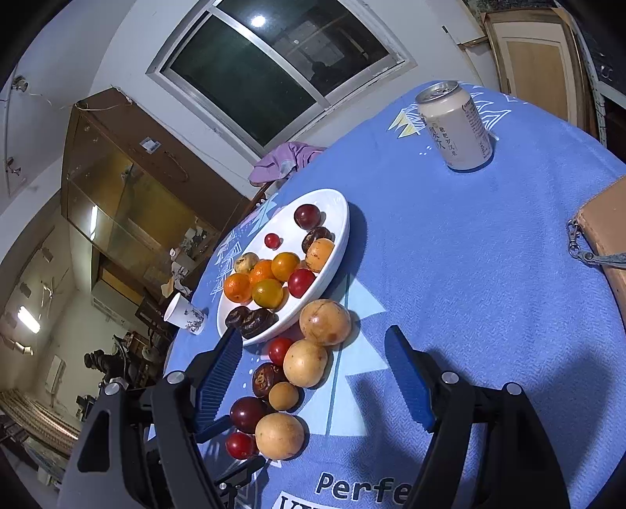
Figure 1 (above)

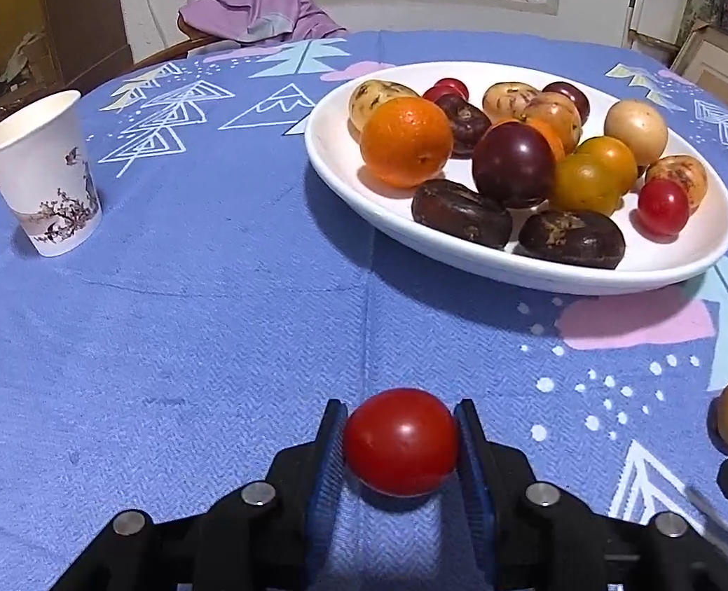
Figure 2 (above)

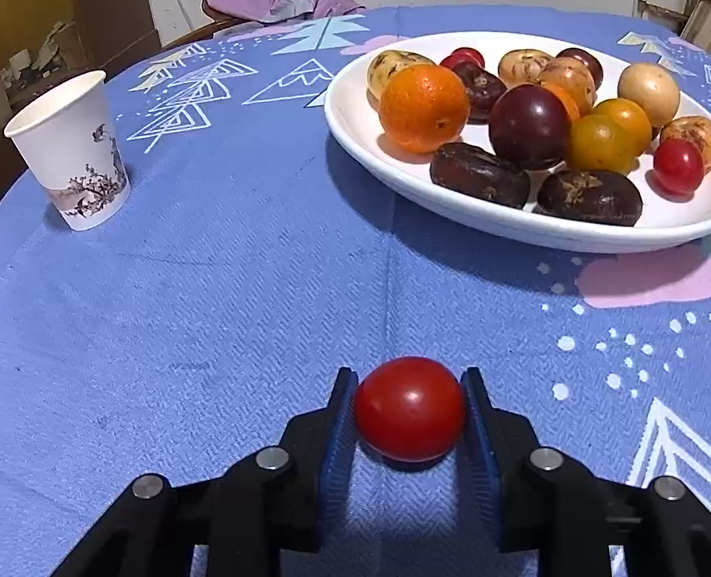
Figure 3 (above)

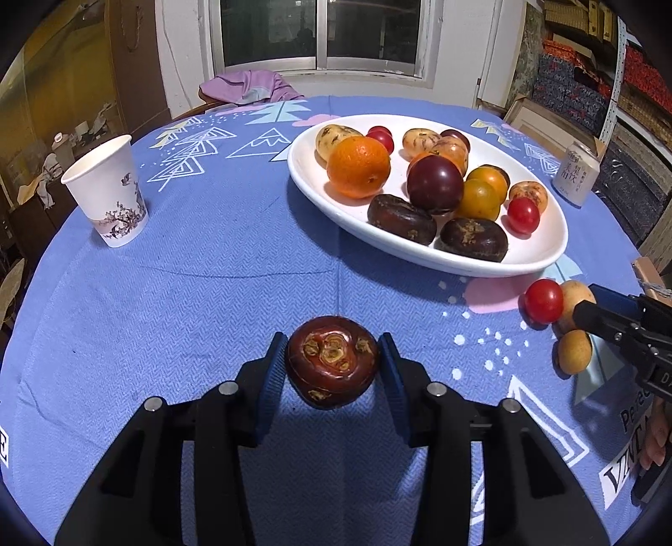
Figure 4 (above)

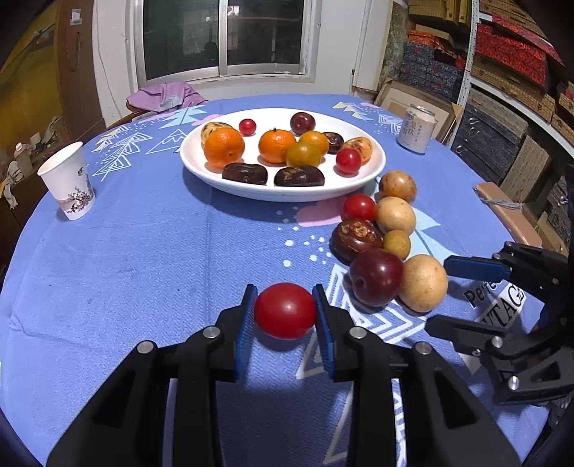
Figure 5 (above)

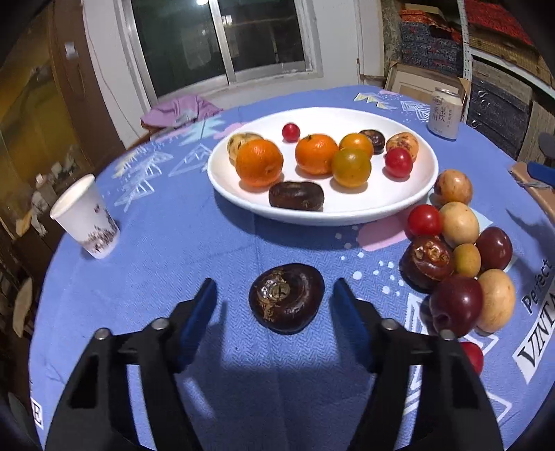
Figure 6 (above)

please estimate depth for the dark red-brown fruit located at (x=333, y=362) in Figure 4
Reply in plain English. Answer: Around 100 mm.
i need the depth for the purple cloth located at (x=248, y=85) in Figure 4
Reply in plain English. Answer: The camera is 755 mm from the purple cloth located at (x=248, y=85) in Figure 4.
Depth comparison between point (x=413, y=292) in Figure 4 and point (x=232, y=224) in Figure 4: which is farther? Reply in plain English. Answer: Point (x=232, y=224) in Figure 4 is farther.
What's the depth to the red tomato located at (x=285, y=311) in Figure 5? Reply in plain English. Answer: Depth: 97 mm.
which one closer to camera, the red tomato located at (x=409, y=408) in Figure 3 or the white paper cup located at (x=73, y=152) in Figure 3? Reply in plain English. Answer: The red tomato is closer.
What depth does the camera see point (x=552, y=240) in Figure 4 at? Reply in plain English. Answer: It's about 146 mm away.
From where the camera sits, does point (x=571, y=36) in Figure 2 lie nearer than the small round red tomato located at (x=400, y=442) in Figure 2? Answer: No
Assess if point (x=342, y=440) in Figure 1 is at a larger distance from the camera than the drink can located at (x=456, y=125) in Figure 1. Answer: No
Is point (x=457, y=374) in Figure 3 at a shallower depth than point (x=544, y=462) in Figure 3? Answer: No
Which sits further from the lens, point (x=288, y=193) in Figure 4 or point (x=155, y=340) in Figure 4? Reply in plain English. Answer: Probably point (x=288, y=193) in Figure 4.
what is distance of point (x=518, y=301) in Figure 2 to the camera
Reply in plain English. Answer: 178 mm from the camera.
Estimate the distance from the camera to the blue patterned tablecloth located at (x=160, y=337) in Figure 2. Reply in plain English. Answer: Estimated at 170 mm.
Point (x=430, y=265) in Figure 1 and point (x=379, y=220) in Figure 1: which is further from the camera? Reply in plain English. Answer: It's point (x=379, y=220) in Figure 1.
